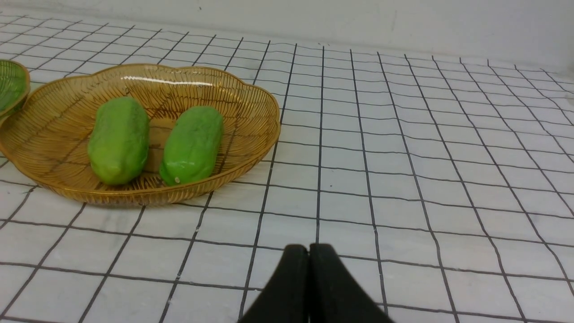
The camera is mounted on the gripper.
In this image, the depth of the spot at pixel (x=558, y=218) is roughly 0.38 m.
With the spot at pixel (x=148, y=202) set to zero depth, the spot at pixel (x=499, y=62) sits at 0.41 m.
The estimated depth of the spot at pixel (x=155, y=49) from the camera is 0.64 m.
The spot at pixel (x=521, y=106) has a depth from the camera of 0.58 m.
